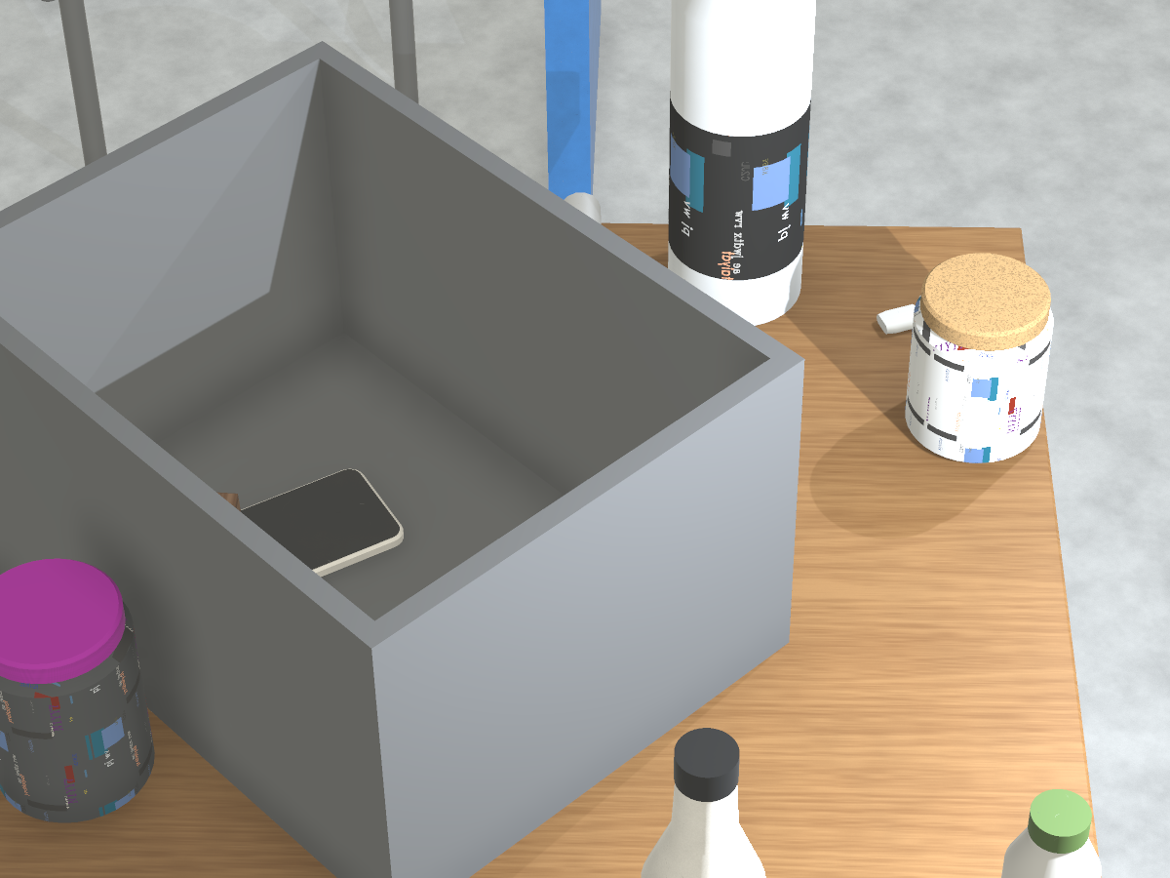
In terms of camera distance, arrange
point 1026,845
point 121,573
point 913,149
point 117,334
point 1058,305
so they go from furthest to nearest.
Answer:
point 913,149 > point 1058,305 > point 117,334 > point 121,573 > point 1026,845

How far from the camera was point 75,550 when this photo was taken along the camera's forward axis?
1.628m

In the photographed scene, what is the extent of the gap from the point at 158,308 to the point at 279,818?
341 millimetres

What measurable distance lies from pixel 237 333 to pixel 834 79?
1.889m

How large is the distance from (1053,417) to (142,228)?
5.344ft

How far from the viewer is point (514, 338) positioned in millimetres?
1736

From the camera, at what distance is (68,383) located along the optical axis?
1.538 meters

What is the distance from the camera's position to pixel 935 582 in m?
1.730

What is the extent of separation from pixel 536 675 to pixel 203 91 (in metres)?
2.193

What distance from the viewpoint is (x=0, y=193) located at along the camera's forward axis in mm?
3450

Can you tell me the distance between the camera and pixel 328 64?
1.743m

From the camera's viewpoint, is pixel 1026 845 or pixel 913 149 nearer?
pixel 1026 845

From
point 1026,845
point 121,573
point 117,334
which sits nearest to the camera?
point 1026,845

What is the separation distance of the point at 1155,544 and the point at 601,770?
150.8cm

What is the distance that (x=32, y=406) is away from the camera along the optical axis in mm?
1571

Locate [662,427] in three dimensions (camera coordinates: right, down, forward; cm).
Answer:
(4.4, -0.6, 166.1)

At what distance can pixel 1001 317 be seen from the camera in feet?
5.707

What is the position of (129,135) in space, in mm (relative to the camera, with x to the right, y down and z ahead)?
(-550, -367, 3530)

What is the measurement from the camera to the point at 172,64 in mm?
3634

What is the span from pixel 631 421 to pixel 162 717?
0.316 m

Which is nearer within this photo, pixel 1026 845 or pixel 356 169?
pixel 1026 845

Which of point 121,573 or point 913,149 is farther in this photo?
point 913,149

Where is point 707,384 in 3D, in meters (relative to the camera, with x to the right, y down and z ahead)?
(0.067, -0.030, 1.605)
